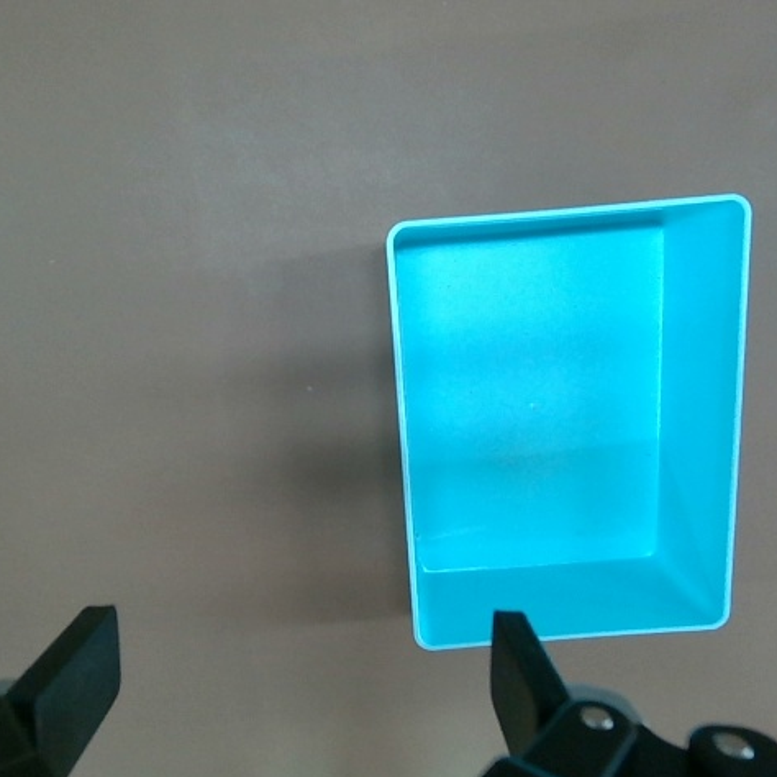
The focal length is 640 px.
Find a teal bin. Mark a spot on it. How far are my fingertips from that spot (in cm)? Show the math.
Where the fingertips would meet: at (311, 626), depth ≈ 16.4 cm
Teal bin: at (694, 394), depth ≈ 48.9 cm
Ahead = object depth − fingertip depth = 48.9 − 16.4 = 32.5 cm
Right of the fingertips ≈ 27.5 cm
Down from the fingertips ≈ -6.1 cm
Straight-line distance = √(ahead² + right² + down²) = √(32.5² + 27.5² + (-6.1)²) = 43.0 cm
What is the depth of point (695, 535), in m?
0.50
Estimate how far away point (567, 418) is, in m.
0.55
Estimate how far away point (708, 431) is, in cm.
47.4
